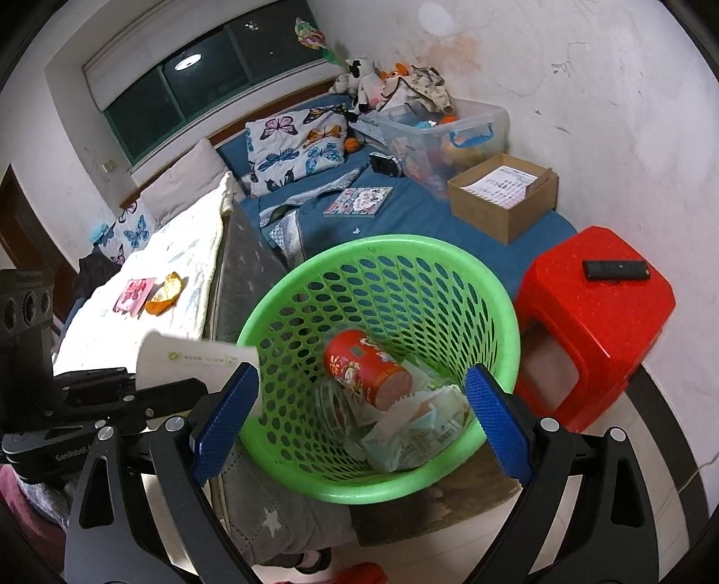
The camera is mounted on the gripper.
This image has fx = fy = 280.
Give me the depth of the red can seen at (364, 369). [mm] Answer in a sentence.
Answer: Looking through the camera, the red can seen at (364, 369) is about 305 mm away.
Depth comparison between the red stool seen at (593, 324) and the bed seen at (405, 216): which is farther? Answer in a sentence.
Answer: Of the pair the red stool seen at (593, 324) and the bed seen at (405, 216), the one farther out is the bed.
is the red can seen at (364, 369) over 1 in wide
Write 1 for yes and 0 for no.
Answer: 1
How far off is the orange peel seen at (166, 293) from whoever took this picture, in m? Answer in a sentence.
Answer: From the lens, the orange peel seen at (166, 293) is about 0.326 m away.
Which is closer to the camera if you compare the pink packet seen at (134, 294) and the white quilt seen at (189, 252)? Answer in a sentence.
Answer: Comparing the pink packet seen at (134, 294) with the white quilt seen at (189, 252), the nearer to the camera is the pink packet.
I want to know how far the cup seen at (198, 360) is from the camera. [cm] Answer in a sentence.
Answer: The cup seen at (198, 360) is at a depth of 14.4 cm.
